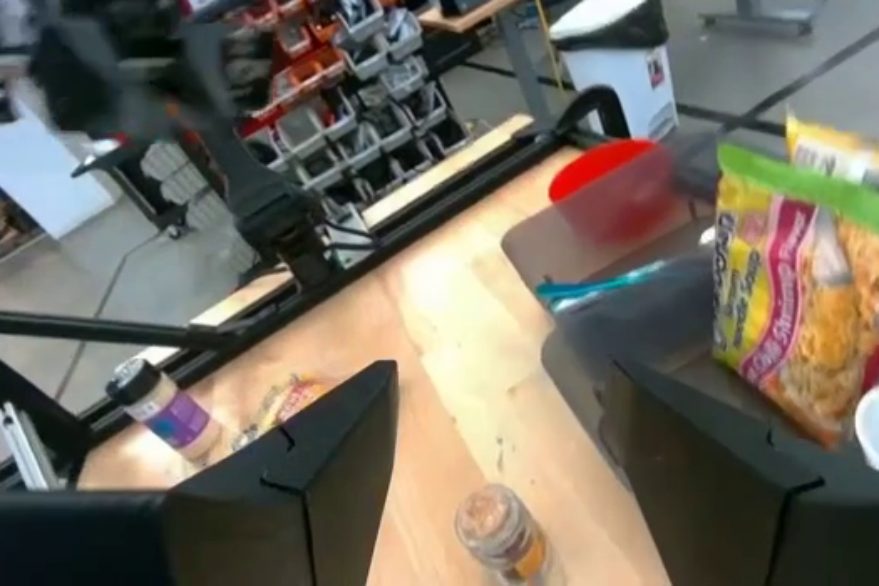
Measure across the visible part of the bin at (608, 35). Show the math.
Physical size ≈ 39.3 cm
Opposite edges: (569, 68), (667, 57)
Apparent size = √((667 - 569)² + (68 - 57)²) = 99 px
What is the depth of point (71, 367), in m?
3.152
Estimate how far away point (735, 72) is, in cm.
244.5
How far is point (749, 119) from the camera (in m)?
2.116
